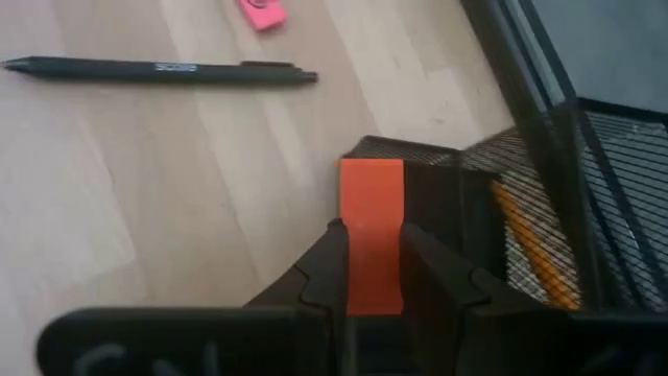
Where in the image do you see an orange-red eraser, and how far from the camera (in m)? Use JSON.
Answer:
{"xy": [372, 188], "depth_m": 0.104}

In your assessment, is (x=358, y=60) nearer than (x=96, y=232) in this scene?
No

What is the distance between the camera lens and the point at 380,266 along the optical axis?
0.101m

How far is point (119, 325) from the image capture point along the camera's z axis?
0.034 m

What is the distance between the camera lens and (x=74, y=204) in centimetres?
15.3

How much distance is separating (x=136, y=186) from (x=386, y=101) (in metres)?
0.145

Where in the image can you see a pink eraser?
[261, 13]

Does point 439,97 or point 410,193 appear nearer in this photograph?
point 410,193

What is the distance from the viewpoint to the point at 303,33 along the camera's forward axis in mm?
200

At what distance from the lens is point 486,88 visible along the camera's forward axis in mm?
231

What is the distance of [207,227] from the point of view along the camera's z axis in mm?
167

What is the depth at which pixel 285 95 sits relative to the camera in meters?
0.190

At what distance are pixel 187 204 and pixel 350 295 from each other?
103 millimetres

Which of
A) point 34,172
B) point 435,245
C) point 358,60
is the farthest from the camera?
point 358,60

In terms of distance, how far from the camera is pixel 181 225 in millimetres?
164

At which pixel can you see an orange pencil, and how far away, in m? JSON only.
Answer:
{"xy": [532, 251], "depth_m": 0.154}

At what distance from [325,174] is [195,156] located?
6.8cm

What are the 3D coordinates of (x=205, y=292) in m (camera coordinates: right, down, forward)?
(-0.061, 0.051, 0.161)

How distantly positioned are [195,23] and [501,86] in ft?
0.649

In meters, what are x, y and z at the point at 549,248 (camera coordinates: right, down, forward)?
(0.092, 0.026, 0.143)
